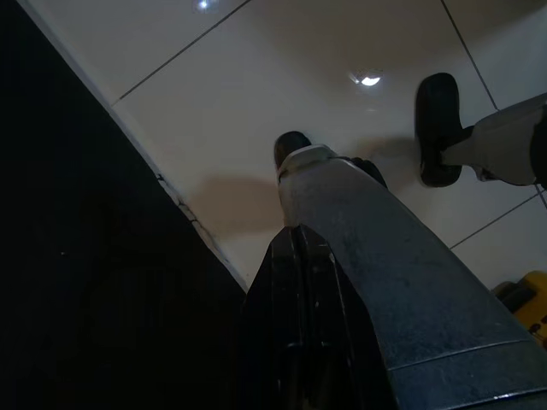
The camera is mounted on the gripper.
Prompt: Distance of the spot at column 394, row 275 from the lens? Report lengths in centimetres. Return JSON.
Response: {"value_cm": 11.2}

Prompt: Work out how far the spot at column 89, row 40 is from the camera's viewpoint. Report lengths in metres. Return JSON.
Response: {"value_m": 0.534}

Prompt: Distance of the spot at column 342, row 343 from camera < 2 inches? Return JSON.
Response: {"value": false}

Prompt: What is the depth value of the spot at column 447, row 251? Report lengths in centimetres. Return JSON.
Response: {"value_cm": 12.0}

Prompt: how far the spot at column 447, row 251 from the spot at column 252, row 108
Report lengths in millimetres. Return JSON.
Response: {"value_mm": 491}

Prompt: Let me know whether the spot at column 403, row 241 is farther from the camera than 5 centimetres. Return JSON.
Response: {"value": true}

